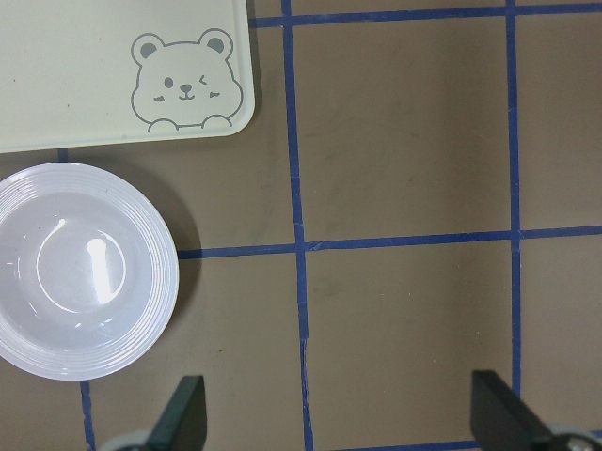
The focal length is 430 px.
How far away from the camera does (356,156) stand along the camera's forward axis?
47.0 cm

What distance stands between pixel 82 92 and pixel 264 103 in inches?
7.50

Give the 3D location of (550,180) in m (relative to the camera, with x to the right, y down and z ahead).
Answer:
(0.269, -0.046, 0.478)

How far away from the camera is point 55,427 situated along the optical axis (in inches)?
19.15

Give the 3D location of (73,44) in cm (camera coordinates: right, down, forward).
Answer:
(-24.2, -18.5, 44.9)

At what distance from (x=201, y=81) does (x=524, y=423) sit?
43.0cm

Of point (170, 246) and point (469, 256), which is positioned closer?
point (170, 246)

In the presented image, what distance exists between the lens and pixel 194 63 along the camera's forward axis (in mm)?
454

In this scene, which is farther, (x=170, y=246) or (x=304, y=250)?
(x=304, y=250)

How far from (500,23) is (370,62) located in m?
0.146

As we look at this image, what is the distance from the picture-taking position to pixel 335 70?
46.1cm

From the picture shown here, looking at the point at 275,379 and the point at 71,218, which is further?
the point at 275,379

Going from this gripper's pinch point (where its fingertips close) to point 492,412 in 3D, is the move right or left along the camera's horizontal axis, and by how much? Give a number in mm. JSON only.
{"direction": "right", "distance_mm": 45}

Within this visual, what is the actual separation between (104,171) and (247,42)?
0.196 metres

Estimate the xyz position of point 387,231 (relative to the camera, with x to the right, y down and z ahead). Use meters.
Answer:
(0.088, 0.010, 0.478)

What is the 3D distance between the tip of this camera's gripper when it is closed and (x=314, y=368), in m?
0.345

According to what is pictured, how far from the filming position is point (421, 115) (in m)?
0.468

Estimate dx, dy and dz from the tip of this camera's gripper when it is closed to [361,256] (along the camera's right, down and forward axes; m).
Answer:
(0.050, -0.022, 0.320)

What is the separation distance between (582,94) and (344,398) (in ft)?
1.399

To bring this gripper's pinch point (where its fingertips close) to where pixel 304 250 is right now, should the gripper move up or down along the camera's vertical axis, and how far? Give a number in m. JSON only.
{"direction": "up", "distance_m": 0.029}

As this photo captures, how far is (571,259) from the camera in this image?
0.486 m

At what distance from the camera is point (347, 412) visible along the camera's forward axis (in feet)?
1.621

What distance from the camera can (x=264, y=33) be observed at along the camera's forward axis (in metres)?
0.455

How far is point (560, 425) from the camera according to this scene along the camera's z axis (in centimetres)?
50.3

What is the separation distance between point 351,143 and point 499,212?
0.181 metres
